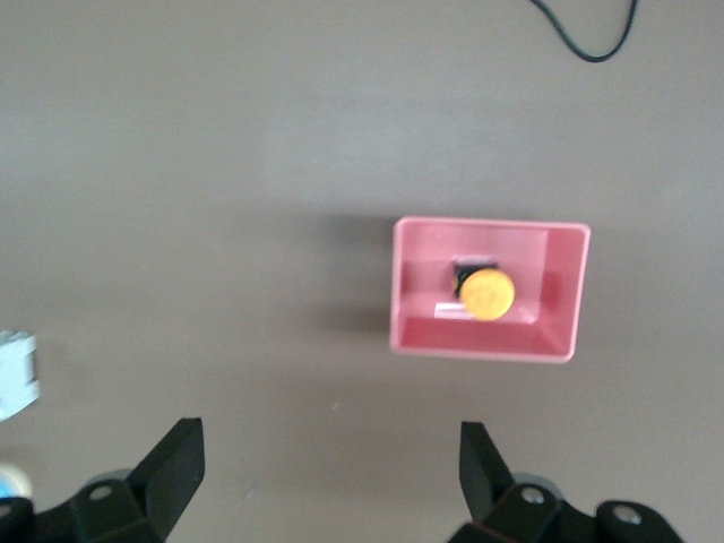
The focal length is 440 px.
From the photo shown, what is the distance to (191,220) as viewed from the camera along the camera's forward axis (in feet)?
1.396

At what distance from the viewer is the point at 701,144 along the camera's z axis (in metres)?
0.374

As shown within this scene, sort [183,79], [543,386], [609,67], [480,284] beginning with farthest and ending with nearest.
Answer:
[543,386]
[183,79]
[609,67]
[480,284]

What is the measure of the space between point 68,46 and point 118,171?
11.9 cm

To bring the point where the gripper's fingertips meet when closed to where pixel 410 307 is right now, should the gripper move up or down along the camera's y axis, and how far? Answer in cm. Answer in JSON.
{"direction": "up", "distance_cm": 2.7}

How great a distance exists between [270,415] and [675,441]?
40.6 cm

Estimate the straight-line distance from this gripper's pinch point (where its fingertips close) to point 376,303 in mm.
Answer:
265

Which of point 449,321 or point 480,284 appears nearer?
point 480,284

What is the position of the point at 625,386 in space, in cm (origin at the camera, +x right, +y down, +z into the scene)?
(25.2, 11.0, 42.1)

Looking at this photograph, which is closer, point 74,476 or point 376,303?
point 376,303

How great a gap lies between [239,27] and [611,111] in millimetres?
335

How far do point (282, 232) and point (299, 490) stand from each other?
0.280 metres

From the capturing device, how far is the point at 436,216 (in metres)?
0.405

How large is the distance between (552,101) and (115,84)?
1.307 ft

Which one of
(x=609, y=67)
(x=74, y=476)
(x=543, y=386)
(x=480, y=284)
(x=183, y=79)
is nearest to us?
(x=480, y=284)

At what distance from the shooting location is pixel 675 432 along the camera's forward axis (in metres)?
0.425

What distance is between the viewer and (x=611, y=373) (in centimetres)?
42.0

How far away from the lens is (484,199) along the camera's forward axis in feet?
1.307

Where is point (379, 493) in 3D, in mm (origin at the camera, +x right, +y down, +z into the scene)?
(16, 236, 465)

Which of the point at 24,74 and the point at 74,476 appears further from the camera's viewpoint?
the point at 74,476

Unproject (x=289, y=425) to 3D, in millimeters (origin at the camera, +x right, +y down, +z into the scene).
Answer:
(-80, 160, 459)

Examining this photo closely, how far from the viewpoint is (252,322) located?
44.0 centimetres

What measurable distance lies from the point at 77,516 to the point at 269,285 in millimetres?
337

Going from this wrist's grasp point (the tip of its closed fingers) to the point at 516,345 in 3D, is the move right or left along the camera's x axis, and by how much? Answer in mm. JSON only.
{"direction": "right", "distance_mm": 140}

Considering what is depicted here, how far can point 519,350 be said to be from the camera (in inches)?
14.40

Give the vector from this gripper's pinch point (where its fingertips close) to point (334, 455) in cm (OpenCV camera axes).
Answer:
(-2.2, 13.3, 29.7)

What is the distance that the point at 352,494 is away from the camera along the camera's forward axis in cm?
46.8
